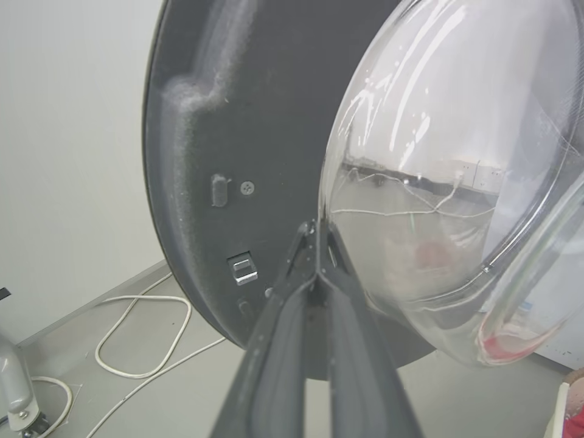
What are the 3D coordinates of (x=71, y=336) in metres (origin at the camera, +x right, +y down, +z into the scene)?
(-0.591, 0.315, 0.845)

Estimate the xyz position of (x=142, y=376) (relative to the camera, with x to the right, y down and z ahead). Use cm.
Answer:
(-33.3, 35.0, 69.4)

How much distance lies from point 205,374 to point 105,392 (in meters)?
0.216

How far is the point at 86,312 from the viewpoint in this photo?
0.918 m

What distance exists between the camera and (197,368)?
0.689 m

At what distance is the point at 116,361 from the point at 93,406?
4.27 inches

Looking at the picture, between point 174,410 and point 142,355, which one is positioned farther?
point 142,355

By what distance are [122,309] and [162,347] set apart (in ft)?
0.751

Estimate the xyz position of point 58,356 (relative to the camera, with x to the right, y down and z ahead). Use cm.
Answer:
(-58.8, 34.6, 79.0)

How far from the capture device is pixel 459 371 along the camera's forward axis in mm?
568

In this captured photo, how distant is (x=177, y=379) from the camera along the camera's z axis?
0.674 metres

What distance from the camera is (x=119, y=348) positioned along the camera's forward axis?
773 mm

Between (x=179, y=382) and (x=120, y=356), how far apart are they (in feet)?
0.633

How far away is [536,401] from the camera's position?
490 mm

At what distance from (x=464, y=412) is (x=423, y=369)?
3.99 inches

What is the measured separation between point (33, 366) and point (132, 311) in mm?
245

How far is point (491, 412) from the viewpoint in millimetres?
496

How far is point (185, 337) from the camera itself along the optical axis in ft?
2.525

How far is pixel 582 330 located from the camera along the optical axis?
0.444 meters
